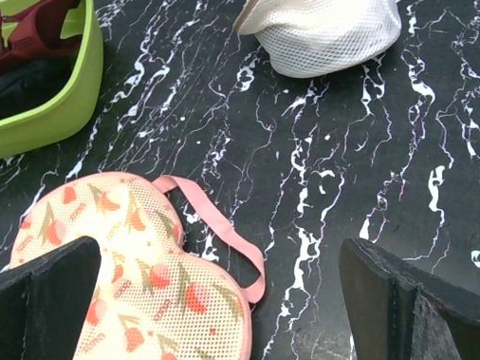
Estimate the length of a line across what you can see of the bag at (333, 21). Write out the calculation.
Actual size ≈ 19.0 cm
Edges: (235, 21), (400, 21)
Size in the image = 400 - 235 = 165 px
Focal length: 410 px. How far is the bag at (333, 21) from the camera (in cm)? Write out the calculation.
Distance from the camera = focal length * actual size / size in the image = 410 * 19.0 / 165 = 47.2 cm
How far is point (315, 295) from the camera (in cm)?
38.2
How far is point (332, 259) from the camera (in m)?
0.394
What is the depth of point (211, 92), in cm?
54.3
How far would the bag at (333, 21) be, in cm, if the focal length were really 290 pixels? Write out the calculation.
Distance from the camera = focal length * actual size / size in the image = 290 * 19.0 / 165 = 33.4 cm
